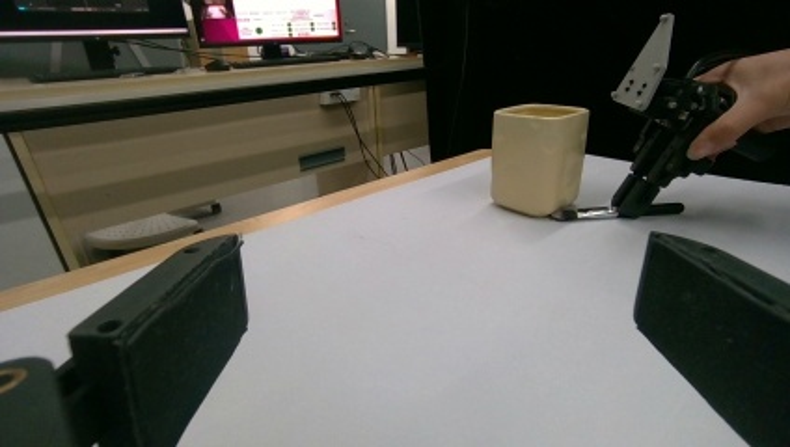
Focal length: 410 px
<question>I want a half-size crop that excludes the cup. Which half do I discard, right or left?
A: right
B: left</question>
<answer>A</answer>
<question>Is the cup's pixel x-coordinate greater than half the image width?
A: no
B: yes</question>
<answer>B</answer>
